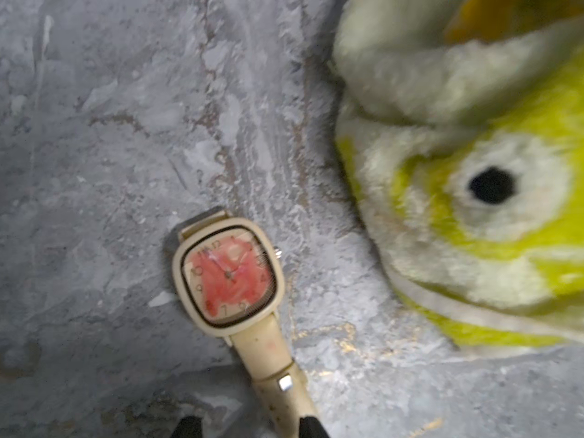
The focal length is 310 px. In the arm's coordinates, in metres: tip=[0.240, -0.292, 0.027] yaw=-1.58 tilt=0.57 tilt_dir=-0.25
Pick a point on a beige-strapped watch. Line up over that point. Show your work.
Beige-strapped watch: at (227, 268)
Going straight down, the gripper lands at: (246, 413)
Offset right in the image ≈ -0.008 m
Offset up in the image ≈ 0.049 m
Image right, in the arm's axes = (cos(yaw), sin(yaw)) = (cos(-1.58), sin(-1.58)) = (-0.009, -1.000)
Image up, in the arm's axes = (-sin(yaw), cos(yaw)) = (1.000, -0.009)
Move = offset right × image right + offset up × image up = -0.008 × (-0.009, -1.000) + 0.049 × (1.000, -0.009) = (0.049, 0.008) m
New position = tip + move = (0.240, -0.292) + (0.049, 0.008) = (0.289, -0.284) m
Distance to move = √(0.049² + 0.008²) = 0.050 m
Lined up before the move (within 0.02 m)? 0.050 ≥ 0.02, so no
